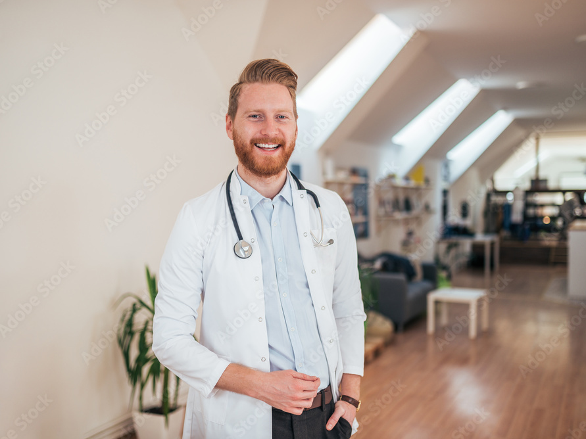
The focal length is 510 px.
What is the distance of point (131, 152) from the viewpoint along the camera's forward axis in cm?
321

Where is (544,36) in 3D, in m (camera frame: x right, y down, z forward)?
(2.57, -1.87, 5.19)

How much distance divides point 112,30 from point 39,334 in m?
1.81

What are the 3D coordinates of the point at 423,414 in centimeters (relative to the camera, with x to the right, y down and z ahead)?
(95, 142, 371)

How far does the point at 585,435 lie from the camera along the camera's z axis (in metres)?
3.34

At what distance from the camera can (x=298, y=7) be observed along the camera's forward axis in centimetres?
366

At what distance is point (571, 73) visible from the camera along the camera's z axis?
6812mm

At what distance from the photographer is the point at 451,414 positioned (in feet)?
12.1

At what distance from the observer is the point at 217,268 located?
136 cm

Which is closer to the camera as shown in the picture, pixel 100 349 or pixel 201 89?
pixel 100 349

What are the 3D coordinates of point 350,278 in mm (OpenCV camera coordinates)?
(182, 185, 1595)

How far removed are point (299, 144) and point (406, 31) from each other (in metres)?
1.57

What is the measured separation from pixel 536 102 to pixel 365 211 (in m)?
4.27

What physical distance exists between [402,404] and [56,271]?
2668mm

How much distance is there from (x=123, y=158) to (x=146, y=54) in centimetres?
71

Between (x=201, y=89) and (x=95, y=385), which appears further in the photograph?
(x=201, y=89)

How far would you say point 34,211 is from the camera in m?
2.62

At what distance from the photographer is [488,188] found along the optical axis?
1444cm

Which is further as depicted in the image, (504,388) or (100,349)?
(504,388)

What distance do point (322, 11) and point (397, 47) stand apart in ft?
4.98

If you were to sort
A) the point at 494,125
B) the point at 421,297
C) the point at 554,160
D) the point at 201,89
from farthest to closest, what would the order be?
1. the point at 554,160
2. the point at 494,125
3. the point at 421,297
4. the point at 201,89

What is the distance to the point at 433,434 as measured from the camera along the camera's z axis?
11.1 feet

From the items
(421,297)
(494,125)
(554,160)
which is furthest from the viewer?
(554,160)
